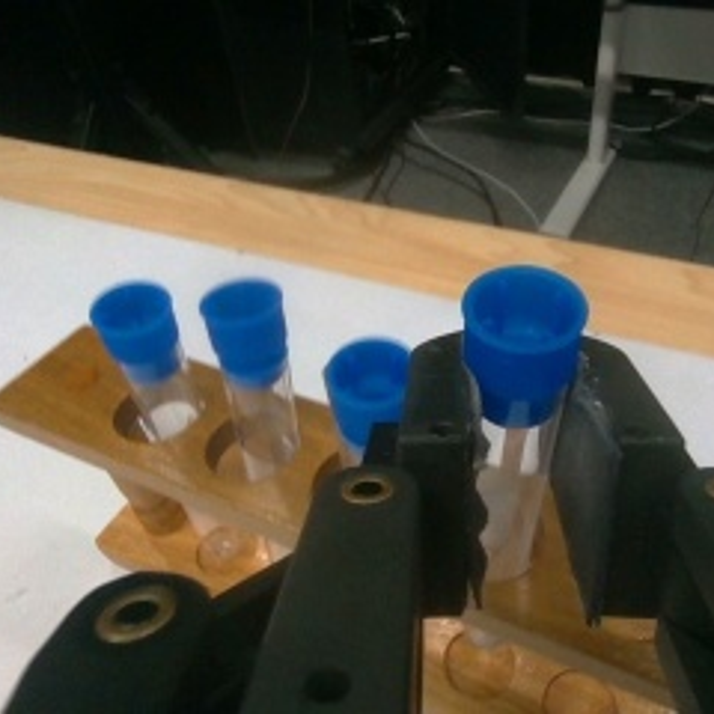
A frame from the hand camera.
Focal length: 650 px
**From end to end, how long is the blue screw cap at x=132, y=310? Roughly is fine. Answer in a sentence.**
The longest measurement of the blue screw cap at x=132, y=310 is around 2 centimeters.

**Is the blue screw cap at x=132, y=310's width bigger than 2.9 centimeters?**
No

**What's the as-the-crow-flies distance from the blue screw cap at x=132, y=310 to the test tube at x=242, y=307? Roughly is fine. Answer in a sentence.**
The real-world distance between the blue screw cap at x=132, y=310 and the test tube at x=242, y=307 is approximately 3 centimeters.

